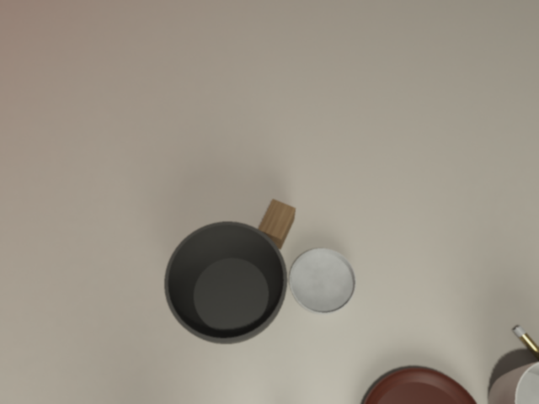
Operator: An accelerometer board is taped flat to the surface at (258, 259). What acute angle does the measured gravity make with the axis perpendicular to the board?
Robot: 69 deg
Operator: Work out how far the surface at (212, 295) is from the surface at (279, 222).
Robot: 119 millimeters
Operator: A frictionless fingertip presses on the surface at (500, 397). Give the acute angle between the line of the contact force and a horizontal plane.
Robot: 4 deg
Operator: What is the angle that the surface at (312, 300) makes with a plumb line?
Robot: 90 deg
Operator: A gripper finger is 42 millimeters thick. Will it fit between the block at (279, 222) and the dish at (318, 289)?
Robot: No
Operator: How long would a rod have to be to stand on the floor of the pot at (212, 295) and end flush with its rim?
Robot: 75 millimeters
